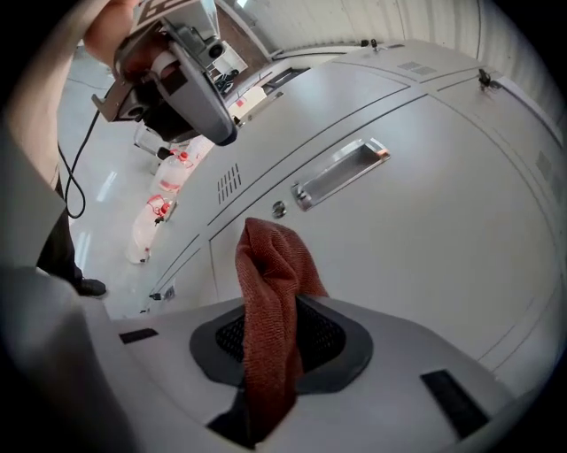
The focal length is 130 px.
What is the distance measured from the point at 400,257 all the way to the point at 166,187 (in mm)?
1493

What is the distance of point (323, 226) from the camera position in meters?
0.121

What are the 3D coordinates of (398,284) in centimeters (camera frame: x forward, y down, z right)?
(7.8, 4.3, 8.5)

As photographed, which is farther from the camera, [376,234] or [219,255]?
[219,255]

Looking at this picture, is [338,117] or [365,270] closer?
[365,270]

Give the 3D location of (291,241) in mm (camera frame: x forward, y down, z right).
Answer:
(116, 12, 5)

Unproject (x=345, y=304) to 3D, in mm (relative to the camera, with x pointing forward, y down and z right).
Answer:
(77, 52, 40)

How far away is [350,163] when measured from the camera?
12.1 centimetres

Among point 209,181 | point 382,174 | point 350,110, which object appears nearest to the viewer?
point 382,174

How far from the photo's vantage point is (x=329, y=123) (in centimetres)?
14.8

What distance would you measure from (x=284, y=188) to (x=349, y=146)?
3.49 inches

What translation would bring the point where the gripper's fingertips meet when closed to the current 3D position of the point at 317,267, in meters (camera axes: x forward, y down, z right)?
(0.008, -0.017, 0.036)

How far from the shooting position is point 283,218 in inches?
5.72

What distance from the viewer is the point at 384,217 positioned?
0.313 feet

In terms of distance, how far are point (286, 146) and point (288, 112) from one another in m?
0.097

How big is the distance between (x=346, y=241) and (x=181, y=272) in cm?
33.5

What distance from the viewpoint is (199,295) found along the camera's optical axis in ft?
0.644

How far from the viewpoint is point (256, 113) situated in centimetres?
26.6

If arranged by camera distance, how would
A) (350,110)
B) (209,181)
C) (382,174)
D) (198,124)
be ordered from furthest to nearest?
(209,181) → (350,110) → (382,174) → (198,124)

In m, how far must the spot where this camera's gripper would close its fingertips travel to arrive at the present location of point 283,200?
0.096

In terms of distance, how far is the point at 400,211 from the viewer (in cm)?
9.0

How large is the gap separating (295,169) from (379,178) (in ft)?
0.307

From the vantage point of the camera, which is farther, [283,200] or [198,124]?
[283,200]

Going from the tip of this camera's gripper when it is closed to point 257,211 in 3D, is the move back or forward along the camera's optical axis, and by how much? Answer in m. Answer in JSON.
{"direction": "forward", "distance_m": 0.063}

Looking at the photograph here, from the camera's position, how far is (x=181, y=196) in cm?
37.6

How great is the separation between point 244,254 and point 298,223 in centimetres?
6.1

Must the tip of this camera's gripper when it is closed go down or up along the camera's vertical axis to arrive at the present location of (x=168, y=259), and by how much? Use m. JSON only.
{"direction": "down", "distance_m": 0.043}
